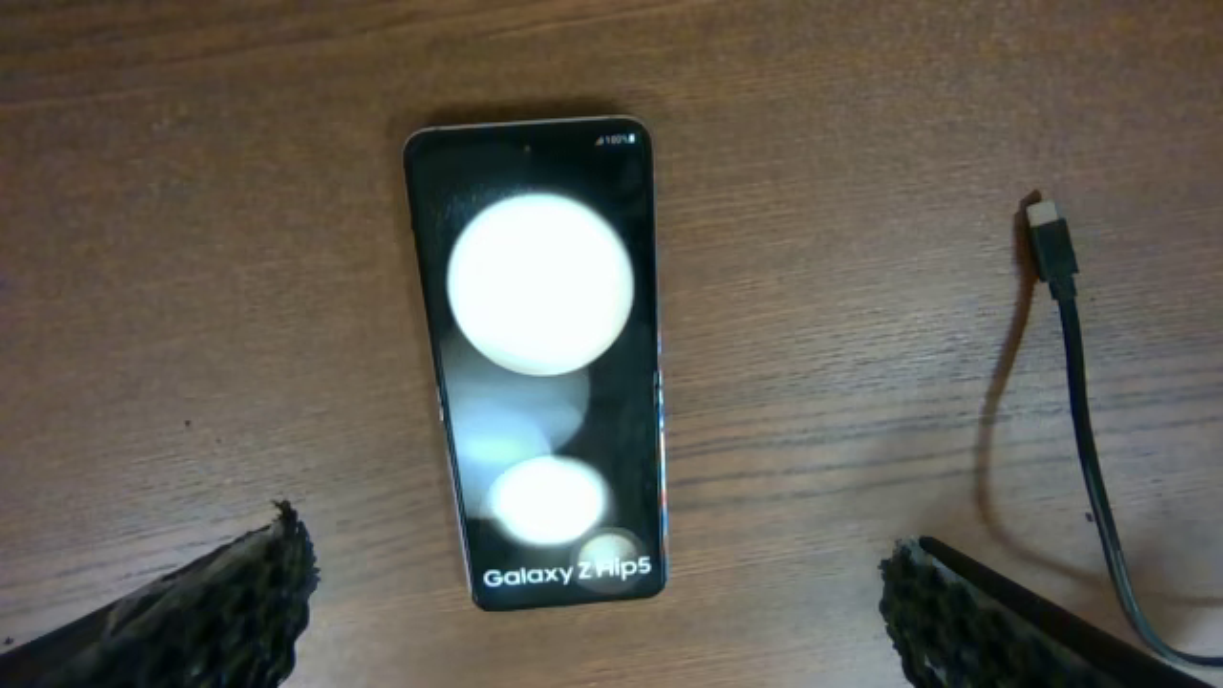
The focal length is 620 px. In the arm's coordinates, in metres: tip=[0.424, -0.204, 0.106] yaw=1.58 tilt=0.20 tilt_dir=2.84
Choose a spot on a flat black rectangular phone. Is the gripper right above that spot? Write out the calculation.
Flat black rectangular phone: at (536, 364)
Spot straight below the gripper: (587, 362)
Offset right in the image ≈ -0.017 m
Offset up in the image ≈ 0.000 m
Image right, in the arm's axes = (cos(yaw), sin(yaw)) = (cos(1.58), sin(1.58)) = (-0.009, 1.000)
Image up, in the arm's axes = (-sin(yaw), cos(yaw)) = (-1.000, -0.009)
Move = offset right × image right + offset up × image up = -0.017 × (-0.009, 1.000) + 0.000 × (-1.000, -0.009) = (0.000, -0.017) m
Target = tip + move = (0.424, -0.204) + (0.000, -0.017) = (0.424, -0.221) m
Distance to move = √(0.000² + (-0.017)²) = 0.017 m
Lined up (within 0.02 m)? 0.017 < 0.02, so yes
